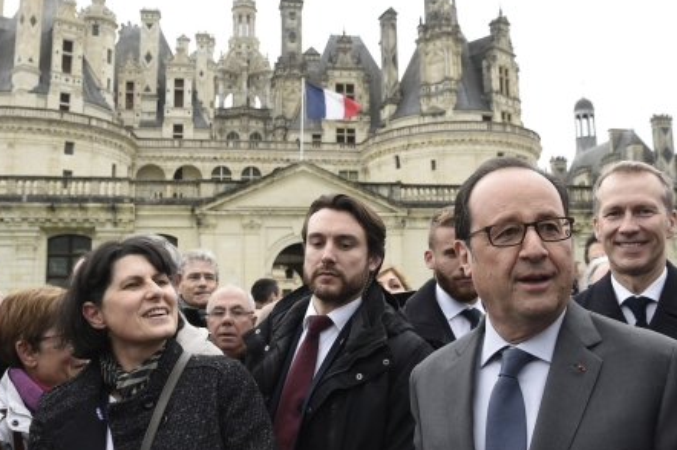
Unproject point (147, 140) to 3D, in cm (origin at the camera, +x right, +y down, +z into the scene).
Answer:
(-1180, -526, 4161)

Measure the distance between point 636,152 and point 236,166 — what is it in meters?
29.4

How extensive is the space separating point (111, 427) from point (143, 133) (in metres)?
45.4

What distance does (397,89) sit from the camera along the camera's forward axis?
43421 millimetres

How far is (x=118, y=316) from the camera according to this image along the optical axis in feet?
9.30

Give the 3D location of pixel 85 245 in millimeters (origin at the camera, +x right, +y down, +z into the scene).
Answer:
(-8637, 706, 22827)

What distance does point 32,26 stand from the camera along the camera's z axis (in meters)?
34.0

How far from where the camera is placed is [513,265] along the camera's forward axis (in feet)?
7.40

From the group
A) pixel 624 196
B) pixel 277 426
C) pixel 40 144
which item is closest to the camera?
pixel 277 426

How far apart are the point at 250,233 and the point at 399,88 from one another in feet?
75.4

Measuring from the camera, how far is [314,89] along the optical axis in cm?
3106

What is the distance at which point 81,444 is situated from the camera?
8.62ft

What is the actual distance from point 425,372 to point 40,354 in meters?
2.13

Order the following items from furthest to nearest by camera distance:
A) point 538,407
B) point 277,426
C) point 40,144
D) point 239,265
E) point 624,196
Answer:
point 40,144 → point 239,265 → point 624,196 → point 277,426 → point 538,407

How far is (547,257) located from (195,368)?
56.7 inches

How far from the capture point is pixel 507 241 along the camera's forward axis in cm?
229

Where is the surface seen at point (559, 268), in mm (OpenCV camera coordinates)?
(709, 140, 2260)

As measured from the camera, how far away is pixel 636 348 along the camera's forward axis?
7.11 ft

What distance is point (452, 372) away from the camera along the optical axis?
2423 millimetres

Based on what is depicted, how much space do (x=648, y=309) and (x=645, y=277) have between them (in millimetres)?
189

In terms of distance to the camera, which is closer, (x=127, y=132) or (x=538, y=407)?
(x=538, y=407)

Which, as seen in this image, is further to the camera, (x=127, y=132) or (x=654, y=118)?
(x=654, y=118)

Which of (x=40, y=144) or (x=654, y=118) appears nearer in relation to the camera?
(x=40, y=144)
